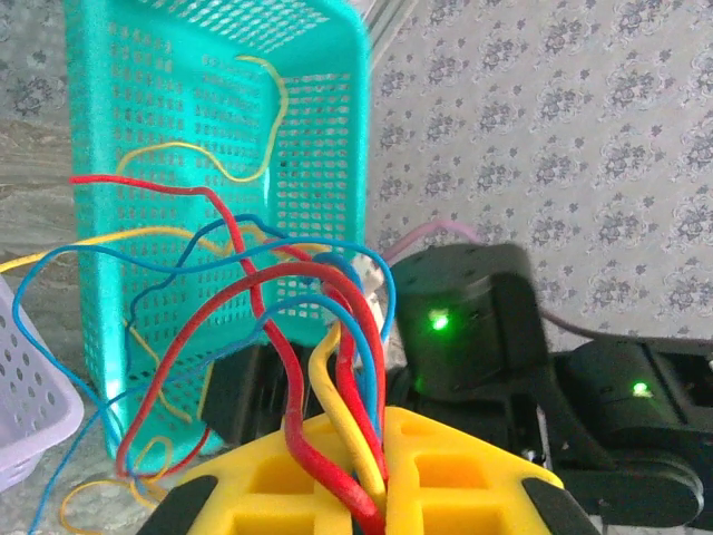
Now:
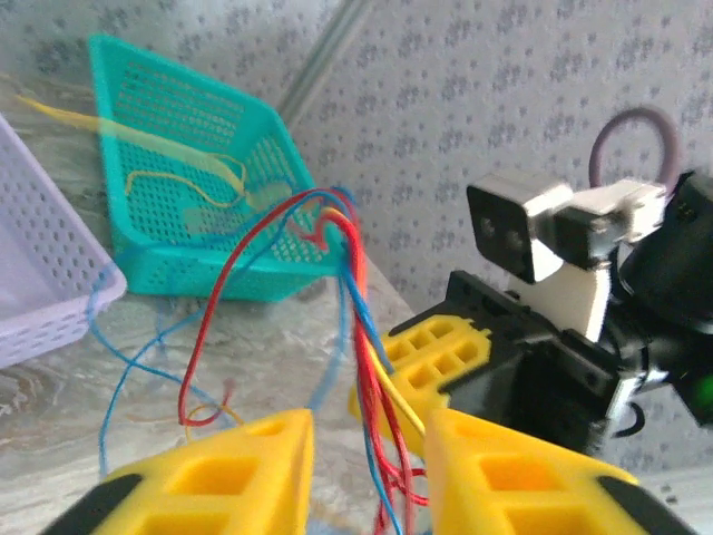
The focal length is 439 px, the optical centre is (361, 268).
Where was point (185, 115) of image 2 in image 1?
hidden
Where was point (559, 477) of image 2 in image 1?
on the gripper
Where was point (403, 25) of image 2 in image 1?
[434, 48]
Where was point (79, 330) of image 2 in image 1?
[22, 468]
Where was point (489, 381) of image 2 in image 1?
moved
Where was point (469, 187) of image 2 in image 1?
moved
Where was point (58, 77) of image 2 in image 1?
[41, 118]
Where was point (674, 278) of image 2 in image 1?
moved
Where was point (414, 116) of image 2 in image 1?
[448, 149]
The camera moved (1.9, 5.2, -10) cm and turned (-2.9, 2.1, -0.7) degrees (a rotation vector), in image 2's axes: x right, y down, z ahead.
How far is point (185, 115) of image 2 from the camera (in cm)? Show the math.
In image 1: hidden, so can't triangulate
Depth ≈ 62.0 cm
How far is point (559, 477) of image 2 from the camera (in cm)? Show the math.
In image 1: it moves with the camera, so can't triangulate
Depth ≈ 6.3 cm
